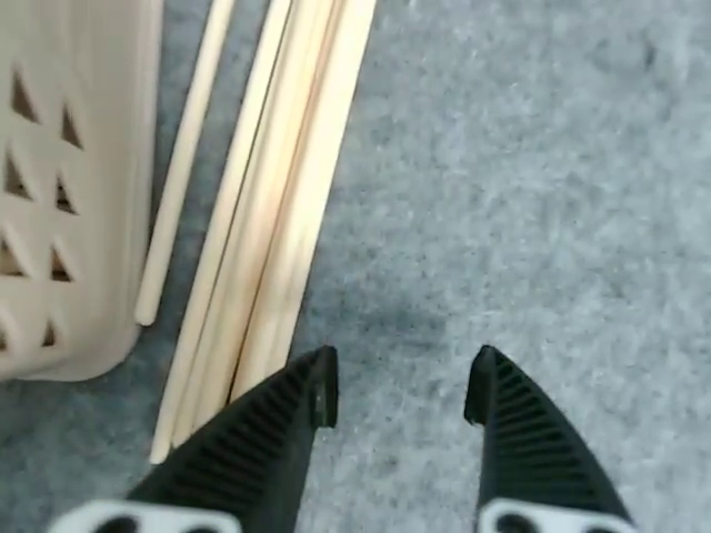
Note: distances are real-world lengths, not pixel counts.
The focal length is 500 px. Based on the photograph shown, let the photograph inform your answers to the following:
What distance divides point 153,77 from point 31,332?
0.276 ft

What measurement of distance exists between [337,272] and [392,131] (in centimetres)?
4.4

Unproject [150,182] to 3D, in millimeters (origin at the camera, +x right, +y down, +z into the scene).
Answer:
(-62, -24, 142)

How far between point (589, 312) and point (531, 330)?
0.055 ft

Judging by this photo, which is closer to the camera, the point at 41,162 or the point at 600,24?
the point at 41,162

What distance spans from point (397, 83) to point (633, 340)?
98 millimetres

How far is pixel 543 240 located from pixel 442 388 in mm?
50

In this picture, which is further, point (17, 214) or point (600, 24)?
point (600, 24)

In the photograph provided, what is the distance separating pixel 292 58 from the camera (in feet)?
0.475

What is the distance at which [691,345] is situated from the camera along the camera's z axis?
0.454 ft

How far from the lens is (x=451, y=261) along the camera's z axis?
5.58 inches

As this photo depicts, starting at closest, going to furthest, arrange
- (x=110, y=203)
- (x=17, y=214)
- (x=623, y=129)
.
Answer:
(x=17, y=214), (x=110, y=203), (x=623, y=129)

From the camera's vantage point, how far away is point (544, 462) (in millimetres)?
85

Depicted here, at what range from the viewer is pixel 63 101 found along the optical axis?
0.103m

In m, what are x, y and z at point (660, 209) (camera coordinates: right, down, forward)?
(0.082, -0.016, 0.142)

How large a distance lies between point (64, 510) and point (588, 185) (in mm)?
172

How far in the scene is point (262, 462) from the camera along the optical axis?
87 mm

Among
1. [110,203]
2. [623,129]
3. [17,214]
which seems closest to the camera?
[17,214]

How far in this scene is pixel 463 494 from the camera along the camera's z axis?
0.136m

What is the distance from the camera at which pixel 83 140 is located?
0.111 m

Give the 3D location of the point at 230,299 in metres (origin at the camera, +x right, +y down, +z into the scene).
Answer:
(-0.038, 0.009, 0.139)

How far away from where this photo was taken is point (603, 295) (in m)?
0.140

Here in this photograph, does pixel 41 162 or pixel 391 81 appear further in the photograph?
pixel 391 81
